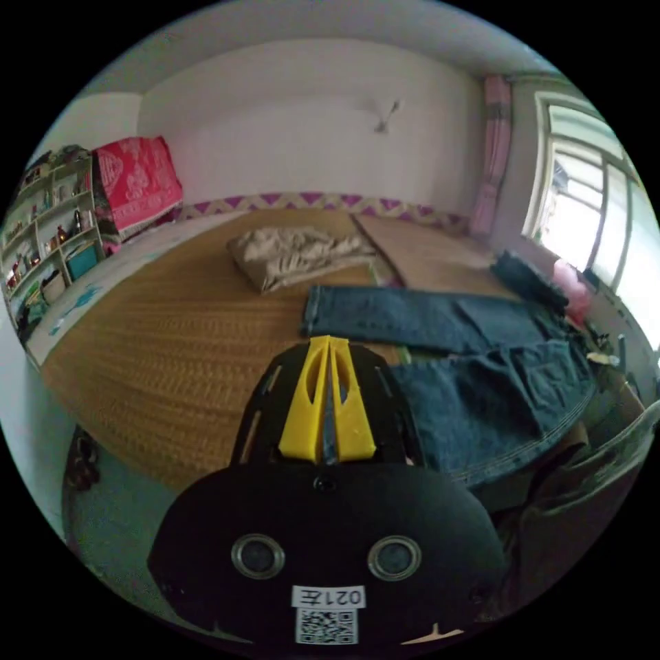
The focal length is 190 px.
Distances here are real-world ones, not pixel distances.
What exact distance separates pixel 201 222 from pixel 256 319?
62.05 inches

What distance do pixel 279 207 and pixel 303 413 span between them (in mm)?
2024

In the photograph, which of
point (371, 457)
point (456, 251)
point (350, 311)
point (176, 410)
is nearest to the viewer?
point (371, 457)

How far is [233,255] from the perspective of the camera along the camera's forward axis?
1.640 ft

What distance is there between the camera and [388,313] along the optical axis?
393 mm

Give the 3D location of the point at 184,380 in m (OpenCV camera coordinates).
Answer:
(-0.222, 0.066, 0.240)

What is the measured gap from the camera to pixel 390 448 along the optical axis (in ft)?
0.20

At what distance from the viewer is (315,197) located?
5.125 ft

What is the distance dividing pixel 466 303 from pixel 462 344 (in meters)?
0.21

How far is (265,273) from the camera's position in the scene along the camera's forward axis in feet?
1.28

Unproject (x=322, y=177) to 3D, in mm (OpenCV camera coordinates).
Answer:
(-93, -1459, 1437)

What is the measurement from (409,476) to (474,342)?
42.8cm

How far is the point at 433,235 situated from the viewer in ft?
4.01

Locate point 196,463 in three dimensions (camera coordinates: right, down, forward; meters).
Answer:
(-0.154, 0.144, 0.162)

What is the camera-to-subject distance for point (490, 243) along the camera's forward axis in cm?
142.9

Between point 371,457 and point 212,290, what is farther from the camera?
point 212,290

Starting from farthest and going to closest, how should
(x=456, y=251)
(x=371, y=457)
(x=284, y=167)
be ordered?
(x=284, y=167)
(x=456, y=251)
(x=371, y=457)

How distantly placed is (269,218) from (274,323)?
115.8 cm

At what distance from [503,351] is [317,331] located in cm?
39.6

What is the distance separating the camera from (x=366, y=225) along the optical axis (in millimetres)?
1144

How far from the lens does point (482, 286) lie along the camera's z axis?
62.3 centimetres

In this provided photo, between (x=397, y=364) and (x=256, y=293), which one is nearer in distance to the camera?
(x=397, y=364)

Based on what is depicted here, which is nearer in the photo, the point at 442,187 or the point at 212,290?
the point at 212,290
